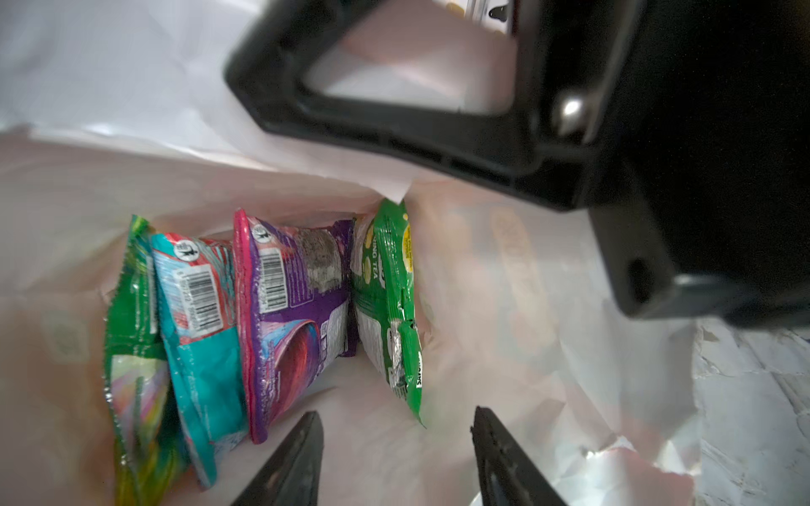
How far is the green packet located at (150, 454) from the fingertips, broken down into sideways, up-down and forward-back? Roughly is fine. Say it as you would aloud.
Left by five inches, down by two inches and forward by one inch.
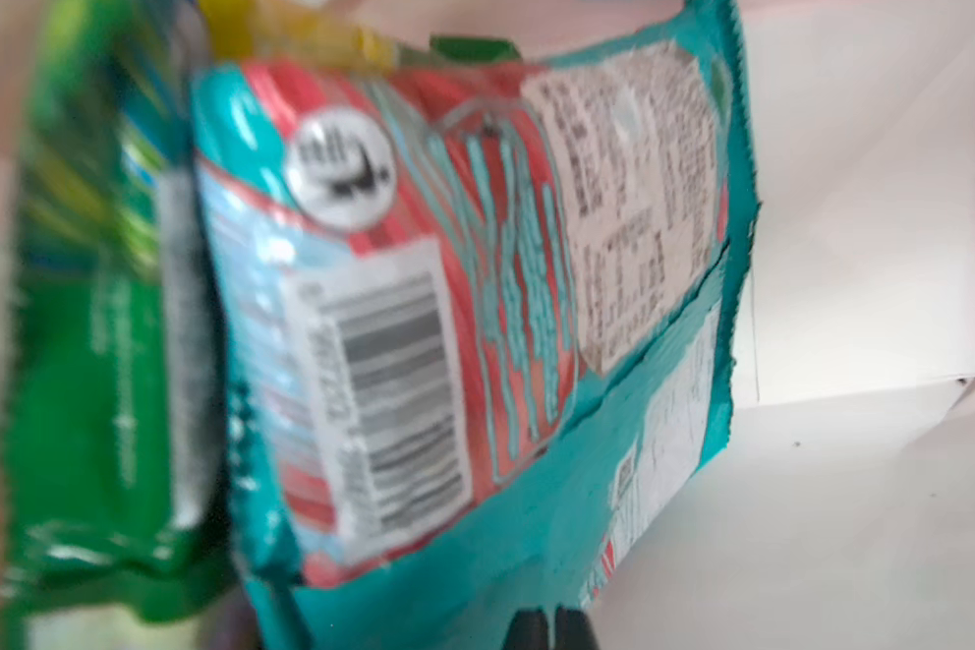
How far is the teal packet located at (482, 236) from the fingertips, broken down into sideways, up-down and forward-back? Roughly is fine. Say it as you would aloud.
Left by zero inches, up by two inches and forward by one inch.
